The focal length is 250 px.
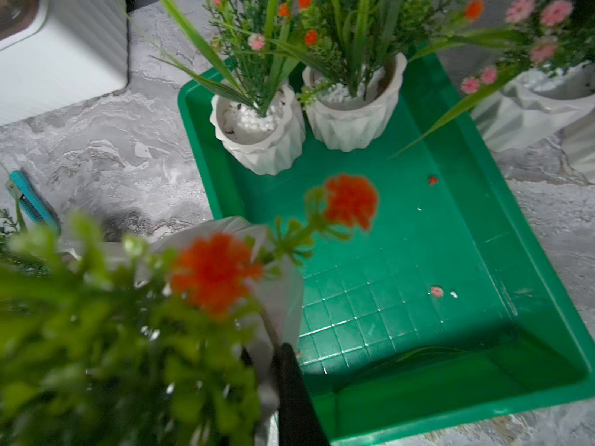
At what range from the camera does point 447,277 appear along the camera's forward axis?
275 mm

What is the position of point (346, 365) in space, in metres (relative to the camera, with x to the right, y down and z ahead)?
(0.052, 0.144, 0.282)

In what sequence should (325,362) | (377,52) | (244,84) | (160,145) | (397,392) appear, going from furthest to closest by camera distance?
(160,145) → (325,362) → (397,392) → (244,84) → (377,52)

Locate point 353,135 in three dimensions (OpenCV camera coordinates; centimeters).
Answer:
(5.3, -8.0, 25.1)

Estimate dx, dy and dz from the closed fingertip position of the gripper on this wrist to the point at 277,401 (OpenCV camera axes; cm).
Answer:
(0.5, -0.7, -3.1)

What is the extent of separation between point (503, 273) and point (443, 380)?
4.23 inches

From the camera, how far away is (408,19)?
0.572ft

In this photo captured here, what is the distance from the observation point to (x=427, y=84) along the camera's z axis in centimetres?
24.8

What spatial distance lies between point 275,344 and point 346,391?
24.1 cm

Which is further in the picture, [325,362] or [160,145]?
[160,145]

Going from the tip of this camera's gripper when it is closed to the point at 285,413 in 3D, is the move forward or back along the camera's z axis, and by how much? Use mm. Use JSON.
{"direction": "back", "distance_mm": 36}

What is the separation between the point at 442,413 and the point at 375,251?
0.138 meters

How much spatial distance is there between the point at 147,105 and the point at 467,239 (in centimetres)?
44.0

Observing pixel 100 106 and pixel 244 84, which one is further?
pixel 100 106

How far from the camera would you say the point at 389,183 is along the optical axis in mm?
293

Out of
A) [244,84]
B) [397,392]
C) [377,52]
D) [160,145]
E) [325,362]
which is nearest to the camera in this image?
[377,52]

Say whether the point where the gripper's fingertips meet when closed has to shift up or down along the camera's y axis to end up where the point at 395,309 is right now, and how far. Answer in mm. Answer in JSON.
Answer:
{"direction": "down", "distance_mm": 36}

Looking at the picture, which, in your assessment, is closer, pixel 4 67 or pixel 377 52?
pixel 377 52

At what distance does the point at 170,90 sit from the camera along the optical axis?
1.134ft

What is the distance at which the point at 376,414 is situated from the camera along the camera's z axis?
24.0cm

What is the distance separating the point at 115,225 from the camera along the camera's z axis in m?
0.339

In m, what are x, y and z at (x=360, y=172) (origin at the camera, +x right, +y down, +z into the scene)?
(0.070, -0.055, 0.298)

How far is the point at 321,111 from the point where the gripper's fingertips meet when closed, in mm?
196

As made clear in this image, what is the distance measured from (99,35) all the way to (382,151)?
1.314 ft

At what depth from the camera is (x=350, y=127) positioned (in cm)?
23.9

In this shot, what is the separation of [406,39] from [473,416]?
27.5 centimetres

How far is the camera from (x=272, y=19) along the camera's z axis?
0.550 ft
